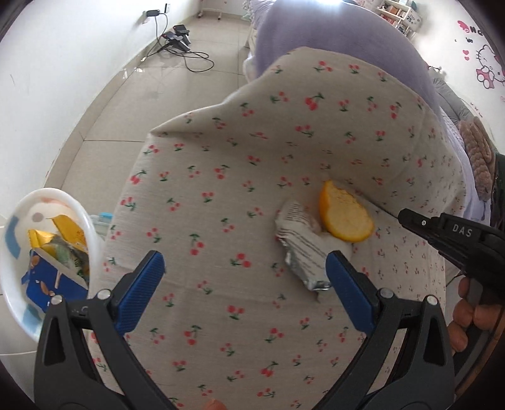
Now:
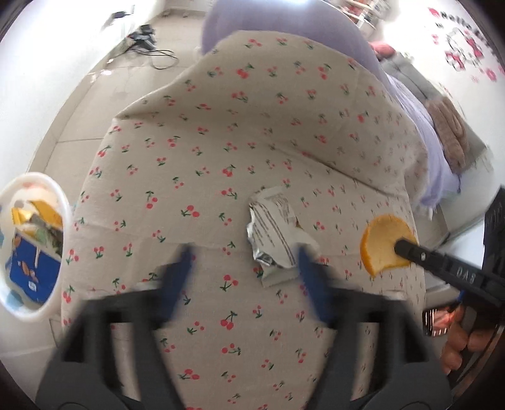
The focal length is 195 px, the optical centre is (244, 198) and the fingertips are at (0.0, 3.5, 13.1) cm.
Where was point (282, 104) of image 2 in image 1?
[349, 144]
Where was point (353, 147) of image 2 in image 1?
[406, 190]
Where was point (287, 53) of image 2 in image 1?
[360, 85]
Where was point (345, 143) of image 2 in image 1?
[400, 187]
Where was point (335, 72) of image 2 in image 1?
[405, 111]
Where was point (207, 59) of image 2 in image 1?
[268, 79]
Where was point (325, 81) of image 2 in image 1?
[395, 122]
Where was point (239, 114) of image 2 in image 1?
[298, 147]
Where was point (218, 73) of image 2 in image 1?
[282, 99]
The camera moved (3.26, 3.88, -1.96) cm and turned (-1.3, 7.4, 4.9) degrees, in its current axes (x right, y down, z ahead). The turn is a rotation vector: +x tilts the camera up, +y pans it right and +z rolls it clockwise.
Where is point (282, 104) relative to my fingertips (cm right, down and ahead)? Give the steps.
In image 1: (349, 144)
Lens distortion: too large to triangulate
Depth by eye ≈ 19.1 cm
Right of the camera ≈ 4.1 cm
Down from the camera ≈ -10.2 cm
From the fingertips = (right, down, depth) − fingertips = (4.1, -10.2, 19.1) − (0.0, 3.5, 13.1) = (4.1, -13.7, 6.0) cm
Between the fingers? no
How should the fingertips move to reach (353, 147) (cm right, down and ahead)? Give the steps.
In image 1: (406, 190)
Lens distortion: too large to triangulate
Depth by eye ≈ 22.8 cm
Right of the camera ≈ 14.7 cm
Down from the camera ≈ -7.0 cm
From the fingertips = (right, down, depth) − fingertips = (14.7, -7.0, 22.8) − (0.0, 3.5, 13.1) = (14.7, -10.5, 9.7) cm
Between the fingers? no
